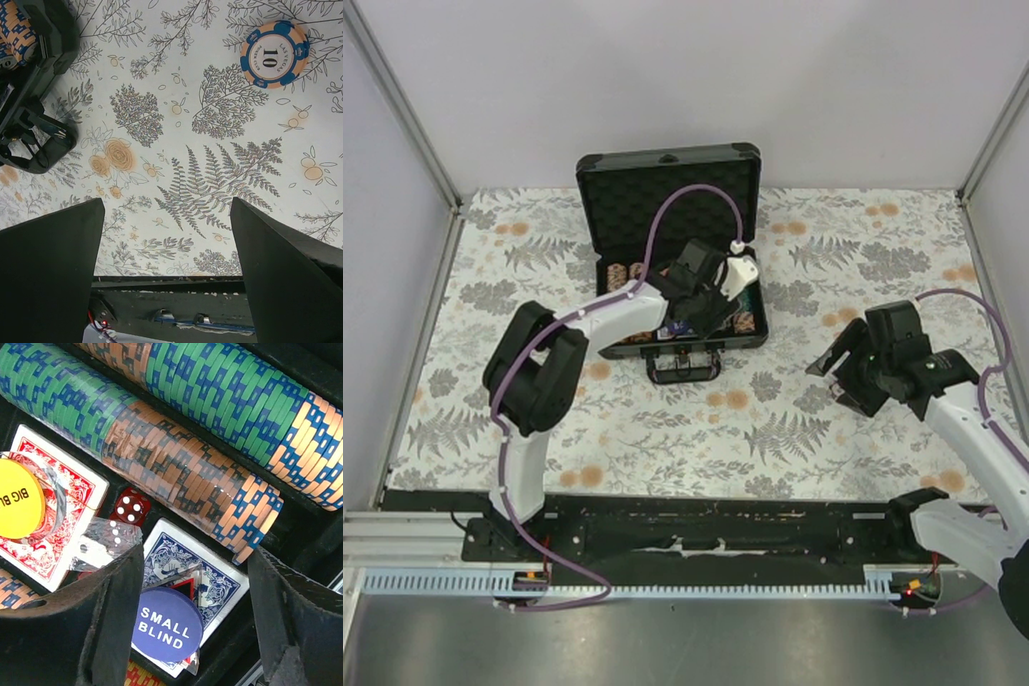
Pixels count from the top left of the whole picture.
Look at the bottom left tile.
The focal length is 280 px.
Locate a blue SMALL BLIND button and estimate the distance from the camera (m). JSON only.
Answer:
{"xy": [167, 625], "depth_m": 0.161}

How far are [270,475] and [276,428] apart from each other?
0.030 metres

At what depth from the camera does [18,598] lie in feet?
0.643

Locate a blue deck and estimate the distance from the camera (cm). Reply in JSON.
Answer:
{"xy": [205, 557], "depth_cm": 15.9}

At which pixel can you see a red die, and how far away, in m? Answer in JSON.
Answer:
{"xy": [131, 508], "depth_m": 0.167}

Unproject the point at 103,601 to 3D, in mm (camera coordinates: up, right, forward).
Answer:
(-26, -20, 85)

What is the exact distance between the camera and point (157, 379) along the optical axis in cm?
12.7

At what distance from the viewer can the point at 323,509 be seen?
13.0 cm

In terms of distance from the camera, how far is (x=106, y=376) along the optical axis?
14.9 centimetres

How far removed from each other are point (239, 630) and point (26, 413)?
17.5 cm

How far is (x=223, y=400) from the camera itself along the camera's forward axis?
117 mm

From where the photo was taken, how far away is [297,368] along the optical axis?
11.4 centimetres

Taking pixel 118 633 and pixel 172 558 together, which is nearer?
pixel 118 633

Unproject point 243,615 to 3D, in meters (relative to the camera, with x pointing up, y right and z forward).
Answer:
(-0.057, 0.041, 0.155)

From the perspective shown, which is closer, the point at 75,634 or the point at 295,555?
the point at 75,634

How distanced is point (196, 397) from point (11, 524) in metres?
0.133

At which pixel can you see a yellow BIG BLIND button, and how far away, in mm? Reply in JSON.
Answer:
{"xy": [6, 498], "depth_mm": 173}

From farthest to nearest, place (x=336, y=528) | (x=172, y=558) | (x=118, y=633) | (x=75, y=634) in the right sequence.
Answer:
(x=172, y=558) → (x=336, y=528) → (x=118, y=633) → (x=75, y=634)

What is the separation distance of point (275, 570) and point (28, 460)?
0.500 ft

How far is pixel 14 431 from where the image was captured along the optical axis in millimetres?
178

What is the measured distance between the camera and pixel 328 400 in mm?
115

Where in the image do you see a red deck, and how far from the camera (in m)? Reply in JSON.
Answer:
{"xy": [34, 549], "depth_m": 0.194}
